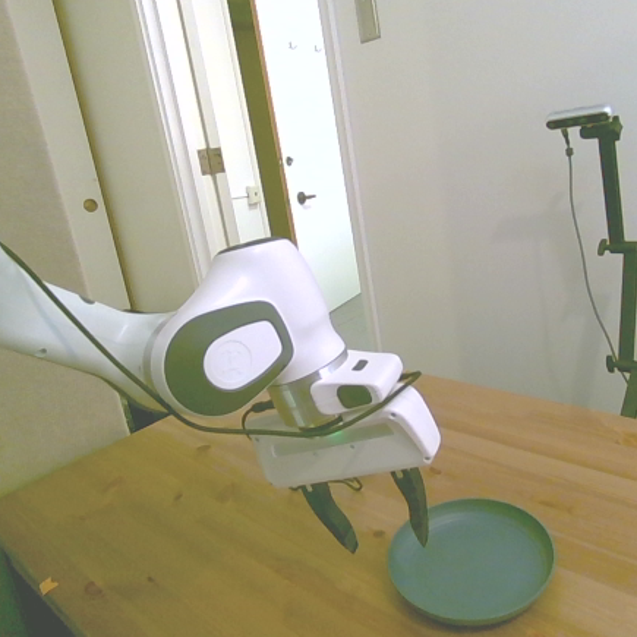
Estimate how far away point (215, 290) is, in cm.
49.0
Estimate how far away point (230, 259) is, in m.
0.51
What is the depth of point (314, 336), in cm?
53.2
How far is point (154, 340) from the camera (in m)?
0.48
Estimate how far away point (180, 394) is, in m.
0.45
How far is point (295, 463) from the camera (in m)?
0.59
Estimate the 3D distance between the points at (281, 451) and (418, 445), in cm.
15.3
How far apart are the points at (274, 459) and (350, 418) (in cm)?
12.0
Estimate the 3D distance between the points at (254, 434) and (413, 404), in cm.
18.1
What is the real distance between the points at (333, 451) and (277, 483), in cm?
8.8
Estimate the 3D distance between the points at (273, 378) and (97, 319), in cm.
17.1
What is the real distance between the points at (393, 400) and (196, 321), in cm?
18.7
